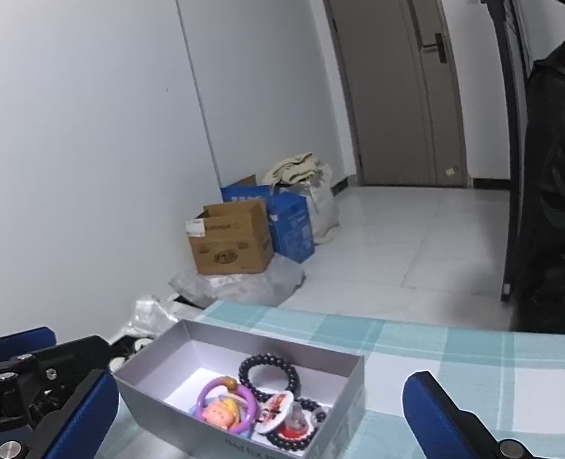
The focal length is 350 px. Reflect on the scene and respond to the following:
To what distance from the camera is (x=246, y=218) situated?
117.3 centimetres

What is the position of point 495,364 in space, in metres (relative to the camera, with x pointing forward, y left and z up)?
(0.261, -0.197, -0.116)

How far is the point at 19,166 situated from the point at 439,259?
1.52 m

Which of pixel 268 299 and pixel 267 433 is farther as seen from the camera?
pixel 268 299

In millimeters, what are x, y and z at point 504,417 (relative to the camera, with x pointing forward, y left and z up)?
(203, -176, -138)

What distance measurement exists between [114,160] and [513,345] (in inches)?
44.74

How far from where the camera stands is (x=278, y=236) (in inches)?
54.77

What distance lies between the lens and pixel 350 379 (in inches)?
8.26

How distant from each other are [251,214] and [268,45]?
3.761 feet

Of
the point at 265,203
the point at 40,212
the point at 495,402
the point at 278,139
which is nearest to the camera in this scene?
the point at 495,402

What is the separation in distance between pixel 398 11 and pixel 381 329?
7.933 ft

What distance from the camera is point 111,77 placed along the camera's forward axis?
1.00m

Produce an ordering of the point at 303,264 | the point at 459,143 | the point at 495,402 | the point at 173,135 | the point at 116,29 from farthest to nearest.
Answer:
1. the point at 459,143
2. the point at 303,264
3. the point at 173,135
4. the point at 116,29
5. the point at 495,402

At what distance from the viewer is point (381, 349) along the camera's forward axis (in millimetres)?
324

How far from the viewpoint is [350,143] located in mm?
2565

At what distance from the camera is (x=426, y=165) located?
2.35 m

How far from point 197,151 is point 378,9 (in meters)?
1.75

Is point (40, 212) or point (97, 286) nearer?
point (40, 212)

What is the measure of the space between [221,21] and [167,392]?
1630 mm

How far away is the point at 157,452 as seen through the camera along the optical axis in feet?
0.76

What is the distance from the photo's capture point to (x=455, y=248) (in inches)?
55.84

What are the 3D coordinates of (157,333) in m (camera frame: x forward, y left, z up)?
(1.063, 0.407, -0.334)

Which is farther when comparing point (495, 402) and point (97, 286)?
point (97, 286)
